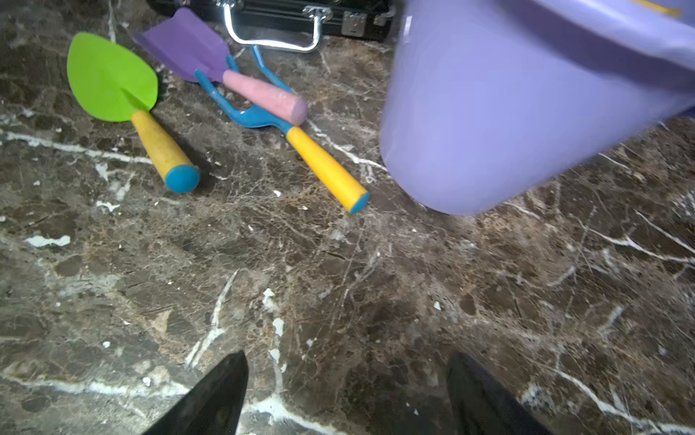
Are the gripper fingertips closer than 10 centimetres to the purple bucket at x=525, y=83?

no

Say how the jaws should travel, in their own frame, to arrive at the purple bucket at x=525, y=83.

right 8.3 centimetres, then up 9.2 centimetres, then forward 6.6 centimetres

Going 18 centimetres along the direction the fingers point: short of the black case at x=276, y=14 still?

yes

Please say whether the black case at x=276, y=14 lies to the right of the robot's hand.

no

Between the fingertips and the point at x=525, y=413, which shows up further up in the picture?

the fingertips

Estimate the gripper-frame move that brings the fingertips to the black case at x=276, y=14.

left 8.7 centimetres, then up 16.9 centimetres, then forward 31.1 centimetres

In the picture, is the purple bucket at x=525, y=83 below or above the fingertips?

above

